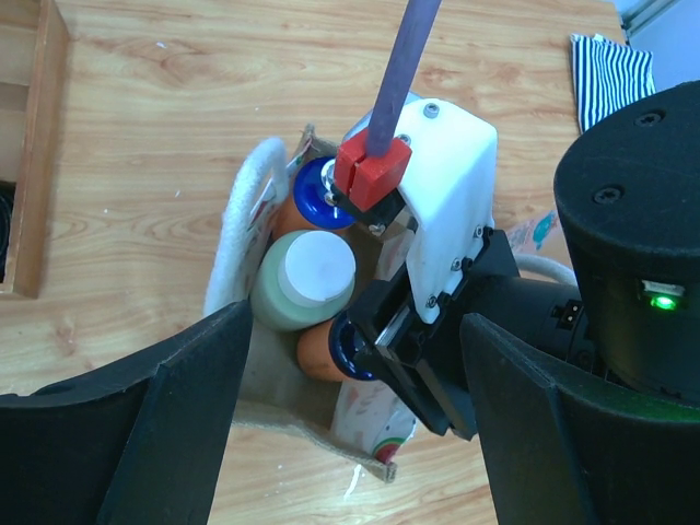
Project the fingertip-to-cream-capped bottle at pixel <304, 281> vector onto the approach axis: how long is it, in mm? Answer in a sentence. The forward offset of the cream-capped bottle at pixel <304, 281> from the gripper's fingertips along the tool axis is 86 millimeters.
Am I to the right of the cream-capped bottle at pixel <304, 281>, meaning I should slide left? Return a boolean. True
